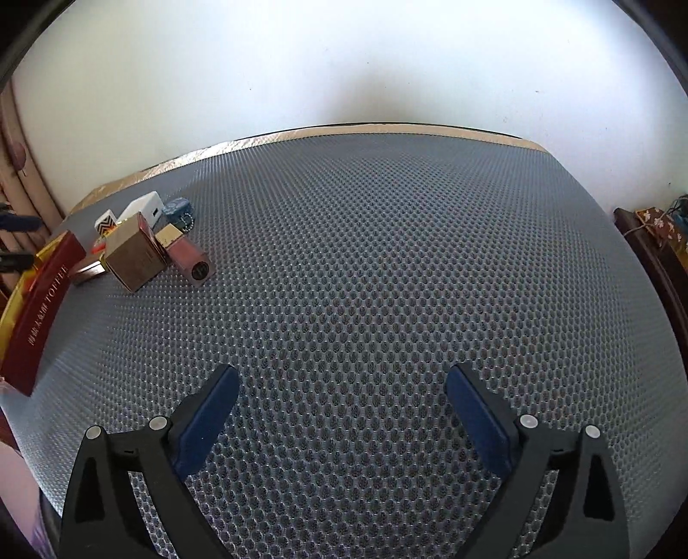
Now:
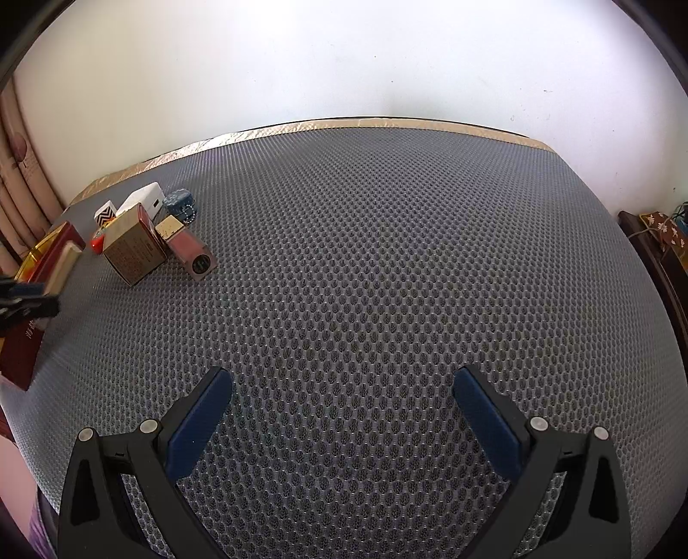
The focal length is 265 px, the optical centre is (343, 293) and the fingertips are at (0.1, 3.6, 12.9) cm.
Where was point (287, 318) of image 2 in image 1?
[284, 321]
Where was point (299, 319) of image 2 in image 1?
[295, 322]
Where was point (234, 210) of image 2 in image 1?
[231, 218]
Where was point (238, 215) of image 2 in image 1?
[235, 222]
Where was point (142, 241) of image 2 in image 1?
[142, 249]
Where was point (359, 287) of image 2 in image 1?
[352, 289]
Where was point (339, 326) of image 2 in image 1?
[334, 327]
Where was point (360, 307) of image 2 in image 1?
[354, 309]
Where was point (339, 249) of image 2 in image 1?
[333, 254]
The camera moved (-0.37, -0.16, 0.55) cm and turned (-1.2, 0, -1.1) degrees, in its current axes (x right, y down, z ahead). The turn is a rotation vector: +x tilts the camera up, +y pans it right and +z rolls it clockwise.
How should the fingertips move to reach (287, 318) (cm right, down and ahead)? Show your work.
Match in image 1: (284, 321)
Lens distortion: small
Without the rotation = (284, 321) rotated by (1.2, 0, 1.1) degrees = (284, 314)
Disparity in y = 314 − 318 = -4 px, too small to triangulate
Depth ≈ 15.0 cm
Right of the camera = (x − centre x) × depth ÷ focal length = (287 − 343) × 15.0 ÷ 265 = -3.2 cm
Down from the camera = (y − centre y) × depth ÷ focal length = (318 − 293) × 15.0 ÷ 265 = 1.4 cm
Offset = (right, down, depth) − fingertips = (-3.2, 1.4, 15.0) − (0.1, 3.6, 12.9) = (-3.3, -2.2, 2.1) cm
Between the fingers? no
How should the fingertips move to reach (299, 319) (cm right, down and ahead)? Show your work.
Match in image 1: (295, 322)
Lens distortion: small
Without the rotation = (295, 322) rotated by (1.2, 0, 1.1) degrees = (295, 315)
Disparity in x = 295 − 299 = -4 px, too small to triangulate
Depth ≈ 14.9 cm
Right of the camera = (x − centre x) × depth ÷ focal length = (299 − 343) × 14.9 ÷ 265 = -2.5 cm
Down from the camera = (y − centre y) × depth ÷ focal length = (319 − 293) × 14.9 ÷ 265 = 1.5 cm
Offset = (right, down, depth) − fingertips = (-2.5, 1.5, 14.9) − (0.1, 3.6, 12.9) = (-2.6, -2.1, 2.0) cm
Between the fingers? no
